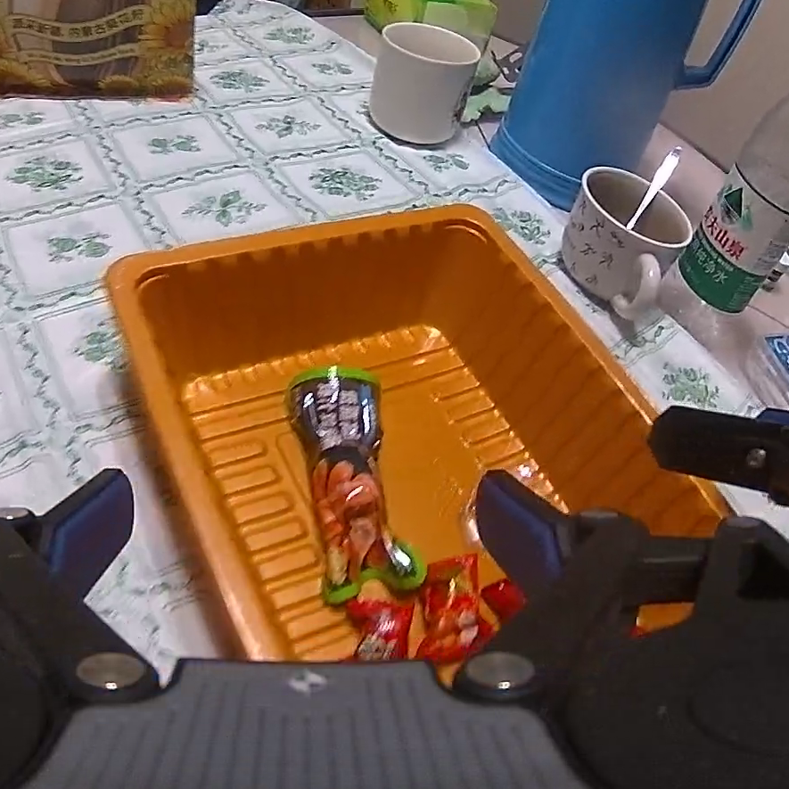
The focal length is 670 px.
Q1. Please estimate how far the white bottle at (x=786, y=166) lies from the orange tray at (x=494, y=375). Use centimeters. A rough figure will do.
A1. Approximately 23 cm.

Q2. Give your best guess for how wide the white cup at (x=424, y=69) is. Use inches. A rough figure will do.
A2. Approximately 3 in.

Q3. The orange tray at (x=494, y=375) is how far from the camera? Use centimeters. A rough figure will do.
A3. Approximately 35 cm.

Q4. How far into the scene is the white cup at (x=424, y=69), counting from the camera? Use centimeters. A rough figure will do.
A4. Approximately 49 cm.

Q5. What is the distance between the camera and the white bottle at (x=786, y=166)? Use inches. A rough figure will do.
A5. Approximately 13 in.

